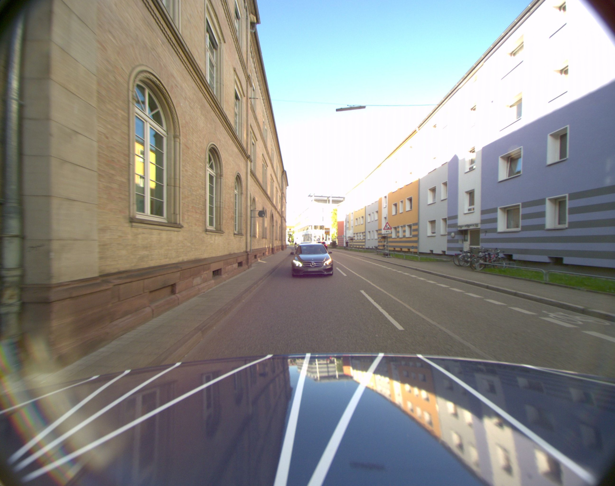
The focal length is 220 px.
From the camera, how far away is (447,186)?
16706 mm

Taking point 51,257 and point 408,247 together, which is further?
point 408,247

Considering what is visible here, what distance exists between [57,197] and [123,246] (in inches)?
46.5

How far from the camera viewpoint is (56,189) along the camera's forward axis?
2440 mm

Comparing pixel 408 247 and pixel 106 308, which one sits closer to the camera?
pixel 106 308

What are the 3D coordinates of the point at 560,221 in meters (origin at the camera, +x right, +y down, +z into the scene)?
(10.71, -1.02, 9.20)

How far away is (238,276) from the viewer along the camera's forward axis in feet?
31.0

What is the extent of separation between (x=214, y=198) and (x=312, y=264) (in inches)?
175

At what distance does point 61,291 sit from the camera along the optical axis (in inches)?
98.4

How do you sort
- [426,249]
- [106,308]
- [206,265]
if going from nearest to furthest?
[106,308] < [206,265] < [426,249]

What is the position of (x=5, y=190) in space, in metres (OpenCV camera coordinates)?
(-3.13, -0.57, 2.23)

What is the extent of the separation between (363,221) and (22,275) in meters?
39.1

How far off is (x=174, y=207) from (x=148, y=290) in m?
2.08

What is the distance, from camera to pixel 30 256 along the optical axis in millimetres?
2260

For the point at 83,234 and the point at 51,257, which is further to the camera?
the point at 83,234

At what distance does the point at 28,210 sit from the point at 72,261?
2.20 ft

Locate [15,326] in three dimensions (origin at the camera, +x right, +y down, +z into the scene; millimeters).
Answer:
(-2973, 822, 2188)

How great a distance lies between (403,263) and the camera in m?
15.8

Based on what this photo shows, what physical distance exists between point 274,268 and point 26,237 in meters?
10.6

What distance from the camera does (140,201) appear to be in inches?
164

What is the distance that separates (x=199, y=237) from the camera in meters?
6.17

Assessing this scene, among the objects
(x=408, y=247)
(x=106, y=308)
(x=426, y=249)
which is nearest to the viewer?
(x=106, y=308)

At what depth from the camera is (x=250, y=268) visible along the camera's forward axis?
460 inches
